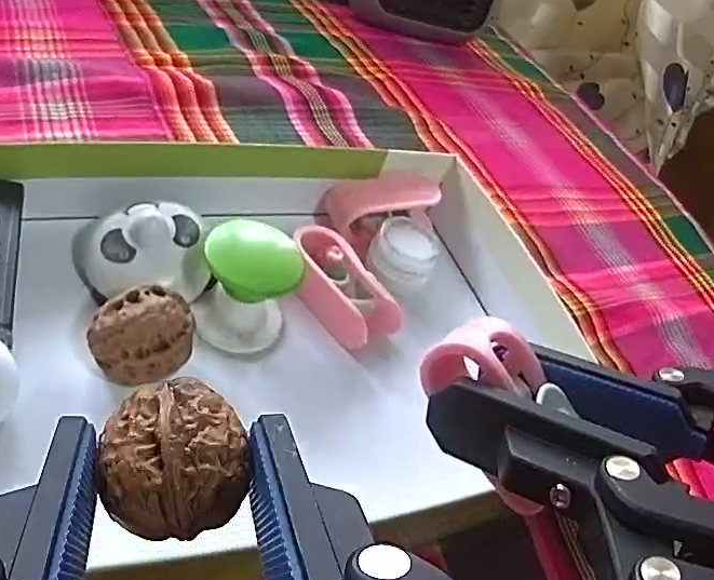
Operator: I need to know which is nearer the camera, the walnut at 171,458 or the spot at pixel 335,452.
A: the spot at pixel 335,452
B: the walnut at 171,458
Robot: B
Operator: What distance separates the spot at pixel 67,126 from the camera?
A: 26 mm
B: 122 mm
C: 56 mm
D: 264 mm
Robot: D
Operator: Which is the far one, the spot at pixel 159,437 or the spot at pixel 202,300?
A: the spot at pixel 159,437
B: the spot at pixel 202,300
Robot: B
